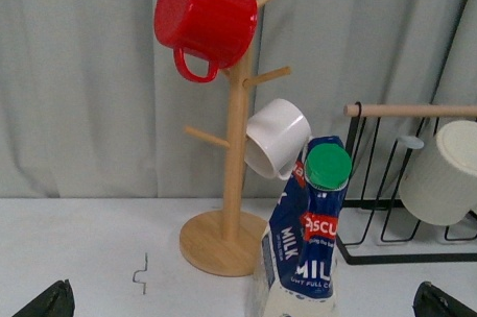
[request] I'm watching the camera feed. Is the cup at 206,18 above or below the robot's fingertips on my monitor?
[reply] above
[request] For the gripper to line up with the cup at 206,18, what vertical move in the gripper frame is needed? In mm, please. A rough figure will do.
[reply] 26 mm up
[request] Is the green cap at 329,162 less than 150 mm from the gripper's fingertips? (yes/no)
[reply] no
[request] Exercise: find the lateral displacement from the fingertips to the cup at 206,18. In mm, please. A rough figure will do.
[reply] 2 mm left
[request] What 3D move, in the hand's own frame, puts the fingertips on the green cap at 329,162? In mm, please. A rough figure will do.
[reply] 79 mm right, 49 mm down and 174 mm forward
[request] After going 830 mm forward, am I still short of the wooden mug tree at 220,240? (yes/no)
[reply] no
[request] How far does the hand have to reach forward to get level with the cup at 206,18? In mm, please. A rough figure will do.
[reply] 290 mm
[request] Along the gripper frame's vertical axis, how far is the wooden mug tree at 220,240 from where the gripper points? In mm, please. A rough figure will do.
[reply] 235 mm down
